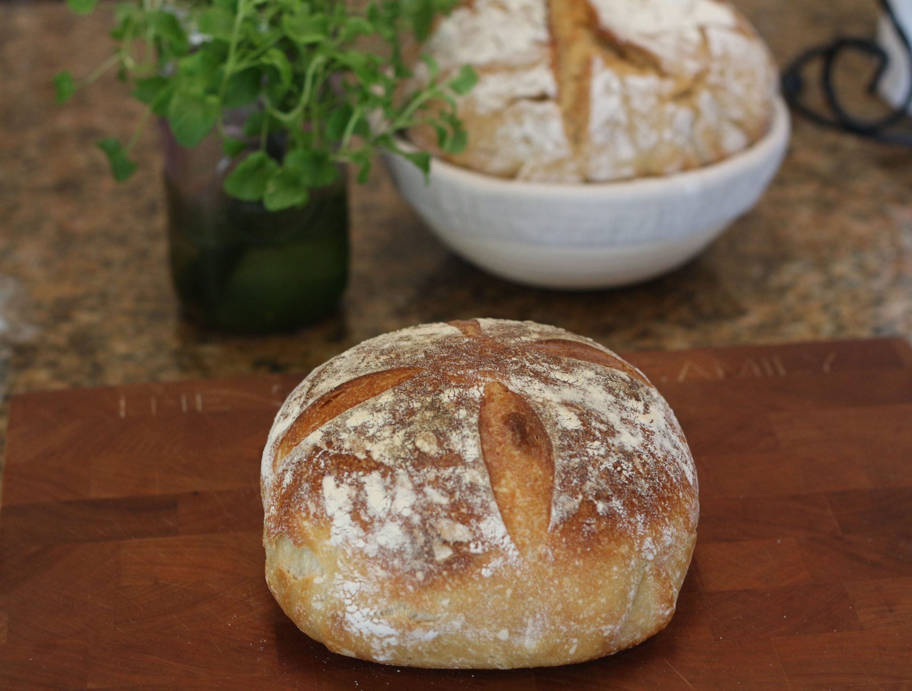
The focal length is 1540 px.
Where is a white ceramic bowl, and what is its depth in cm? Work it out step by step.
Pixel: (590, 217)
Opposite edges: (431, 228), (760, 195)
Size in pixels = sqrt((760 - 431)^2 + (228 - 195)^2) = 331 px
Actual size ≈ 19.1 cm
Distance = focal length * actual size / size in pixels = 1540 * 19.1 / 331 = 88.9 cm
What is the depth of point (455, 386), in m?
0.703
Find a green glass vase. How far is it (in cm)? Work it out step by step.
Pixel: (250, 249)
Opposite edges: (166, 190), (335, 307)
Size in pixels = sqrt((335 - 166)^2 + (307 - 190)^2) = 206 px
Actual size ≈ 11.8 cm
Distance = focal length * actual size / size in pixels = 1540 * 11.8 / 206 = 88.2 cm
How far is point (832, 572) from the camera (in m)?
0.730
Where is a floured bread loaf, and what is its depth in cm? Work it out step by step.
Pixel: (477, 497)
Opposite edges: (265, 497), (696, 501)
Size in pixels = sqrt((696 - 265)^2 + (501 - 497)^2) = 431 px
Actual size ≈ 19.0 cm
Distance = focal length * actual size / size in pixels = 1540 * 19.0 / 431 = 67.9 cm
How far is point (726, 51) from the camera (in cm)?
89.6
